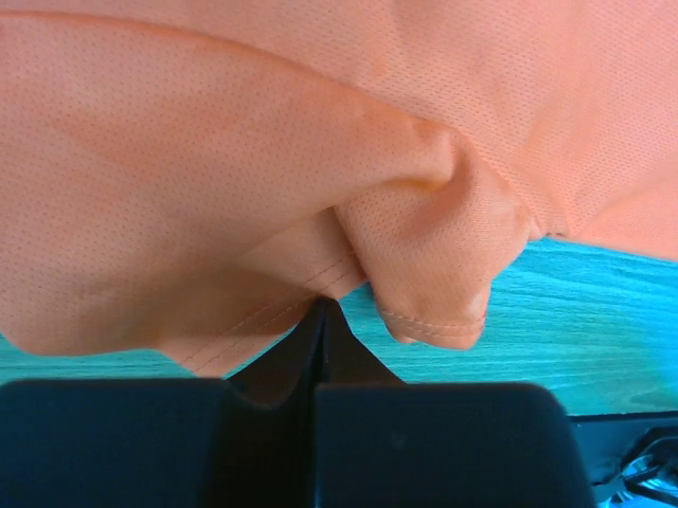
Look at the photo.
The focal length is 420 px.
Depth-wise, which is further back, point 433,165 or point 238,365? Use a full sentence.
Between point 238,365 and point 433,165, the one that lies farther from the camera is point 238,365.
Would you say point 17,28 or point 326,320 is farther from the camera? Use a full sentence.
Comparing point 326,320 and point 17,28, the more distant object is point 326,320.
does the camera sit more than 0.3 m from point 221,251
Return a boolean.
False
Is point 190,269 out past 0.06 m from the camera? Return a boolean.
True
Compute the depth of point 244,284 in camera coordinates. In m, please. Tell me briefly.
The distance from the camera to point 244,284 is 0.129 m.
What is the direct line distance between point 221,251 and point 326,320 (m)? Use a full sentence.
In the real scene, point 221,251 and point 326,320 are separated by 0.036 m, point to point.
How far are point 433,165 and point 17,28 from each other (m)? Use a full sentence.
Point 17,28 lies at a distance from point 433,165 of about 0.092 m.
